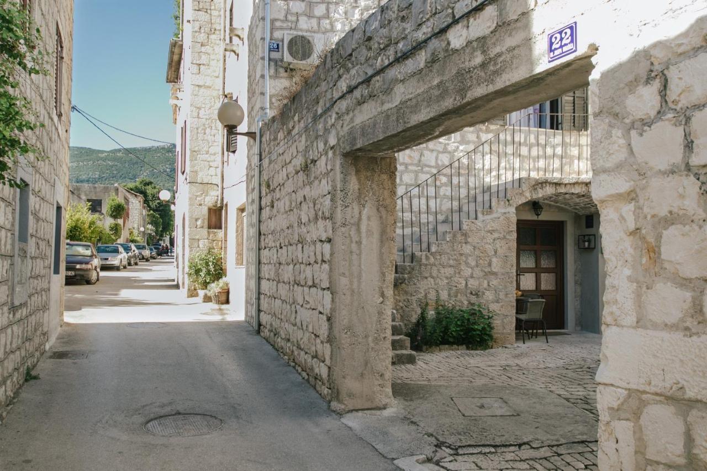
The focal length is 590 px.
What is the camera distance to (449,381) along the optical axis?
653 cm

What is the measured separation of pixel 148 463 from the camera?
4059 millimetres

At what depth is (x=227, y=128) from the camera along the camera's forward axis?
32.3ft

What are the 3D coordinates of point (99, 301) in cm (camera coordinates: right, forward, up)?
(-609, 1425, -159)

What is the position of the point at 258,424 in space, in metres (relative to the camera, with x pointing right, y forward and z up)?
(-0.80, 5.02, -1.59)

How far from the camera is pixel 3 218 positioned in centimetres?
479

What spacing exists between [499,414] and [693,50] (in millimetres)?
3678

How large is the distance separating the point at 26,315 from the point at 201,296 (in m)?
9.13

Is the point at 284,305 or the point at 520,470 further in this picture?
the point at 284,305

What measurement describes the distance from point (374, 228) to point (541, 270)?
699 cm

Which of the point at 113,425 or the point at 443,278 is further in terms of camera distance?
the point at 443,278

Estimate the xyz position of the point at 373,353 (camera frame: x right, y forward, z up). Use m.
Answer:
(0.18, 5.44, -1.08)

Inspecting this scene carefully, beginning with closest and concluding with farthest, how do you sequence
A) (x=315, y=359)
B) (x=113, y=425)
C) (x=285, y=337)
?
(x=113, y=425) < (x=315, y=359) < (x=285, y=337)

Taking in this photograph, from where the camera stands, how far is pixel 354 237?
543 centimetres

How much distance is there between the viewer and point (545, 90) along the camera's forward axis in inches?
137

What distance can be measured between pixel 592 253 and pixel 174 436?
898cm

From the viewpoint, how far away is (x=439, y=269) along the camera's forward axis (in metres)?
9.02

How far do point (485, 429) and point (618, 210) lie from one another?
269 cm

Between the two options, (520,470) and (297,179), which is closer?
(520,470)

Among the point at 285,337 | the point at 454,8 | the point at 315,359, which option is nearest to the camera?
the point at 454,8

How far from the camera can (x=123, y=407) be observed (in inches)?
212

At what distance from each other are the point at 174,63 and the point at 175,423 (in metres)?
19.7

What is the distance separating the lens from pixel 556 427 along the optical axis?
488 cm
